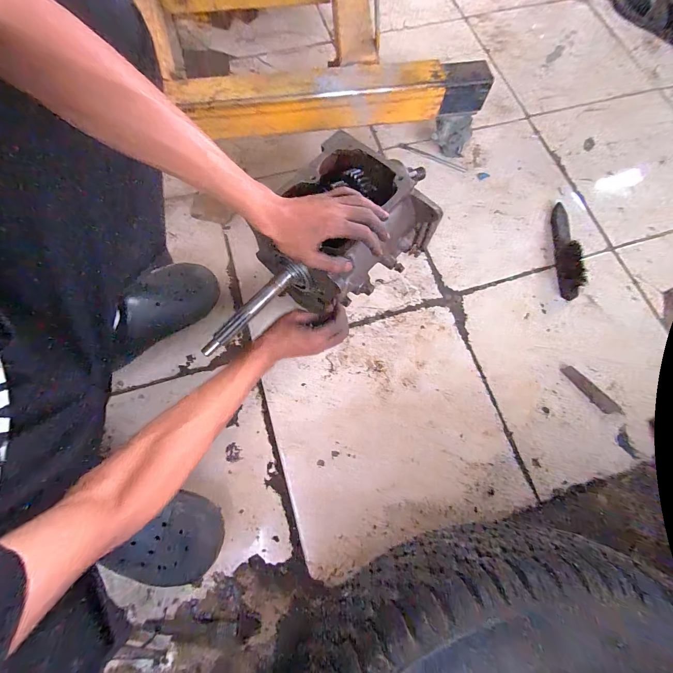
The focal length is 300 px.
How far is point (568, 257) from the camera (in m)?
0.632
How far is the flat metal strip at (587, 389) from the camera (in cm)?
57.6
